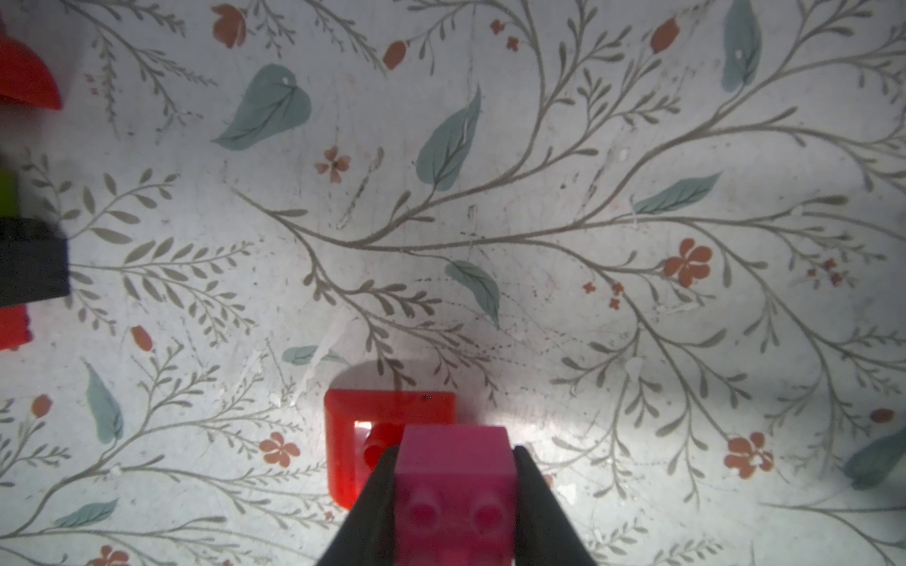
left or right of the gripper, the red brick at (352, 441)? Left
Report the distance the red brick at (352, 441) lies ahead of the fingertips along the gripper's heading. Approximately 1.2 cm
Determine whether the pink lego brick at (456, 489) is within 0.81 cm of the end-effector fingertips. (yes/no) No
